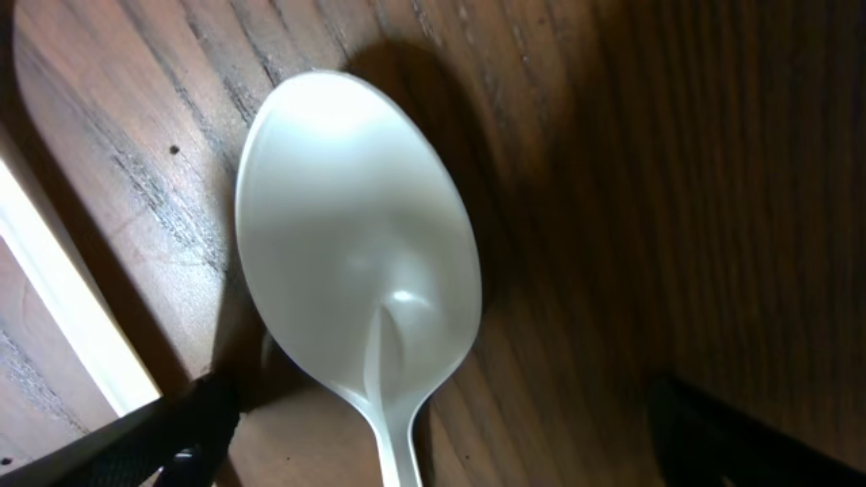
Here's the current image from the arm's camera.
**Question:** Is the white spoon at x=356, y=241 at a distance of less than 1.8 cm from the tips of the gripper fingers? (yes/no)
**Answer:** No.

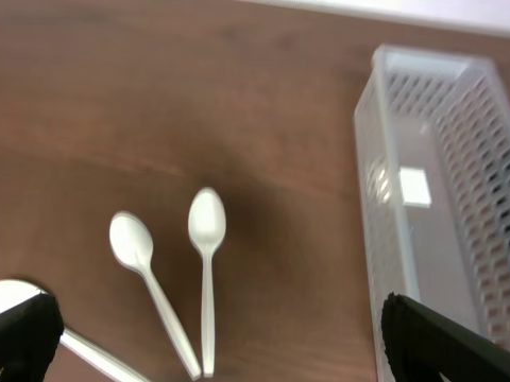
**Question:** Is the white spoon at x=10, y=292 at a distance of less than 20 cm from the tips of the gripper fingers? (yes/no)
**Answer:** No.

